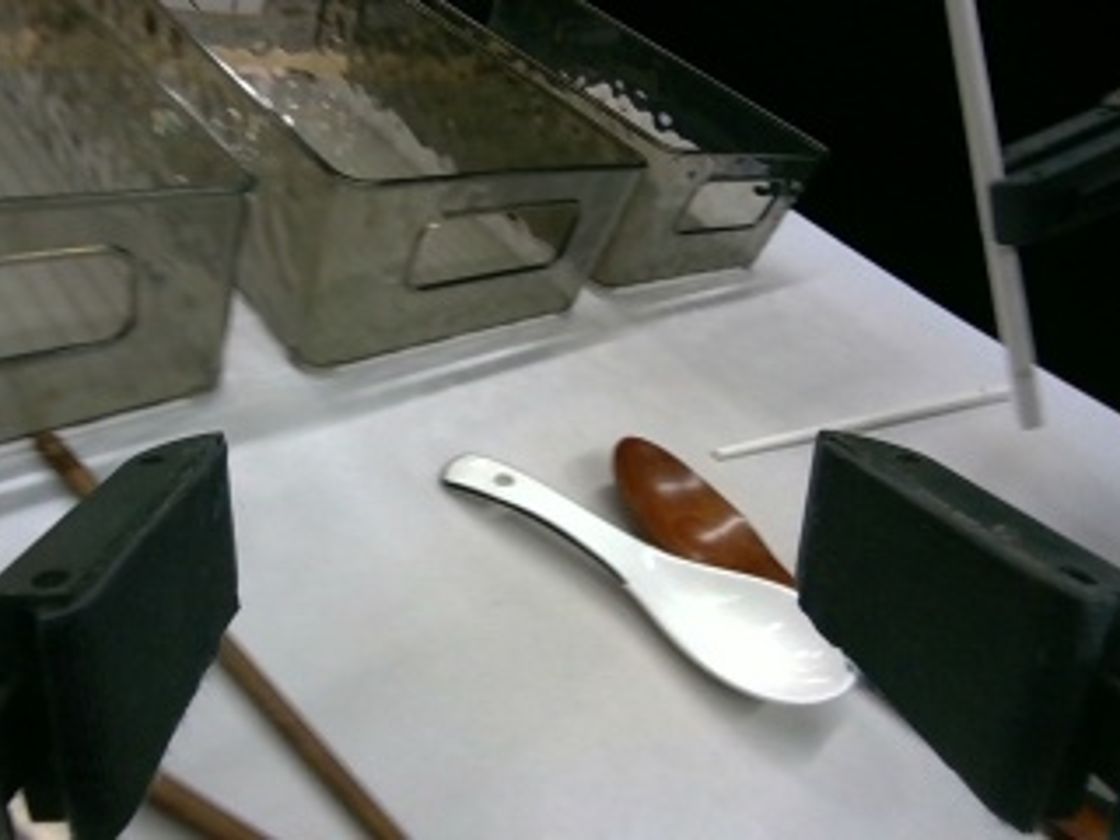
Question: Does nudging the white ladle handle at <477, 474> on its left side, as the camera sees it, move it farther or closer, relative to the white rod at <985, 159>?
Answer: closer

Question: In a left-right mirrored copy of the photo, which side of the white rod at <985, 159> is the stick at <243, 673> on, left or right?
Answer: right

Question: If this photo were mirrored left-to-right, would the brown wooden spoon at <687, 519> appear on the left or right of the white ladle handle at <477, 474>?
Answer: left

